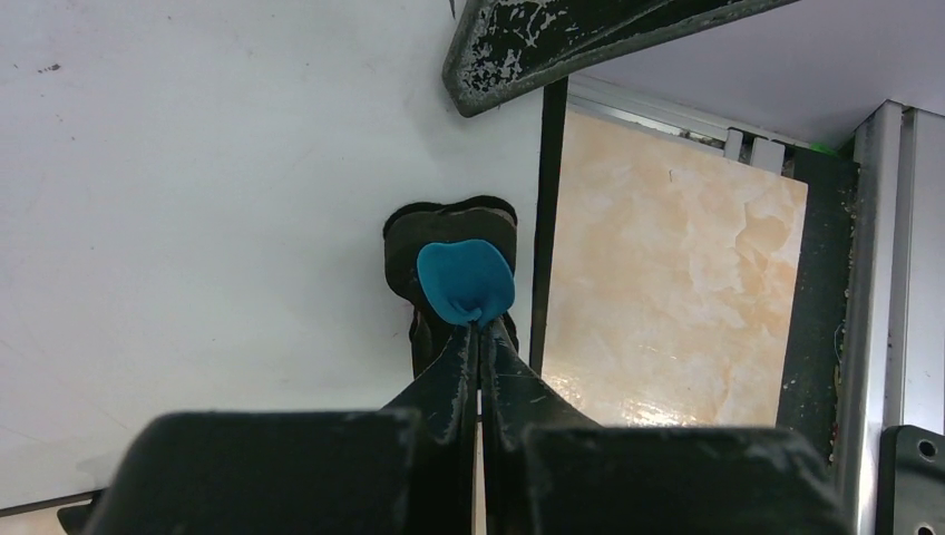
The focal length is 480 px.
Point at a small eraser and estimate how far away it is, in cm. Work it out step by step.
Position in the image: (467, 279)
Endpoints: (422, 287), (513, 279)
Size in the image = √((513 - 422)² + (287 - 279)²) = 91 px
Real size ≈ 2.3 cm
Distance = focal length × real size / size in the image = 480 × 2.3 / 91 = 12.1 cm
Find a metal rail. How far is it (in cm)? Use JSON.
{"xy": [880, 279], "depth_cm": 27.9}
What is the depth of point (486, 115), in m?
0.135
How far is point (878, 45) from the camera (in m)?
0.293
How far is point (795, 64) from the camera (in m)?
0.318
